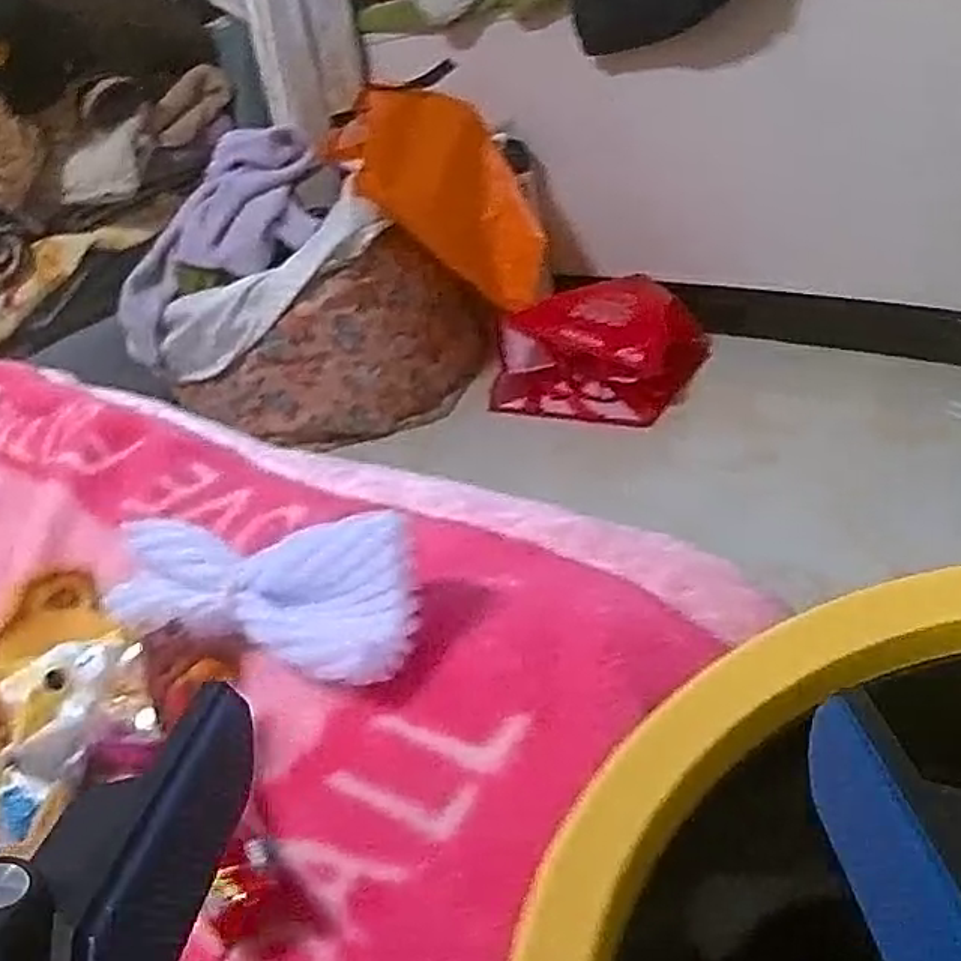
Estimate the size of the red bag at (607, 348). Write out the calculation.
Actual size ≈ 35.5 cm
Edge pixels: (500, 338), (706, 359)
Apparent size = √((706 - 500)² + (359 - 338)²) = 207 px
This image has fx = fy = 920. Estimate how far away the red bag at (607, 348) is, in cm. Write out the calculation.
Distance from the camera = focal length · actual size / apparent size = 920 · 35.5 / 207 = 157.8 cm
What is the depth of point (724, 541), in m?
1.18
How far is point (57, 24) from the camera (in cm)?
147.7
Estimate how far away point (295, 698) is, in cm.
32.0
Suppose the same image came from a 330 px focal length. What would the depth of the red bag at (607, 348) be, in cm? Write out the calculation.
Distance from the camera = focal length · actual size / apparent size = 330 · 35.5 / 207 = 56.6 cm
